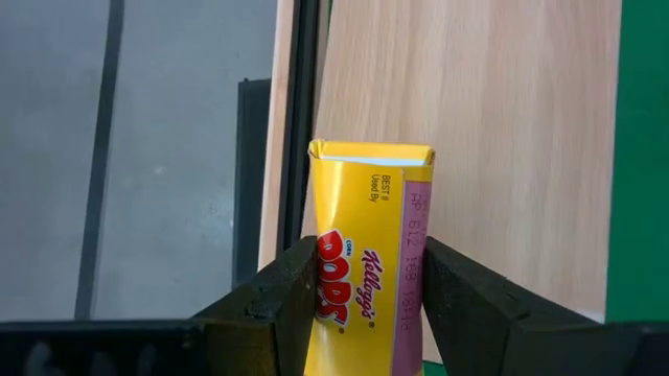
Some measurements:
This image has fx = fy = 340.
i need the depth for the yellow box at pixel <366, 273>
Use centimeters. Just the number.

8.8

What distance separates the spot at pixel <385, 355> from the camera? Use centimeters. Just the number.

8.9

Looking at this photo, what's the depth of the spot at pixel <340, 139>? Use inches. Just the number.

9.7

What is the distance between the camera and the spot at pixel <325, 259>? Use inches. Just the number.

3.6

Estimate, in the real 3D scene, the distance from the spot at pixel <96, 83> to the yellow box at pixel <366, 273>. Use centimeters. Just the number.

169.1

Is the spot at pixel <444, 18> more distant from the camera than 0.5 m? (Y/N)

N

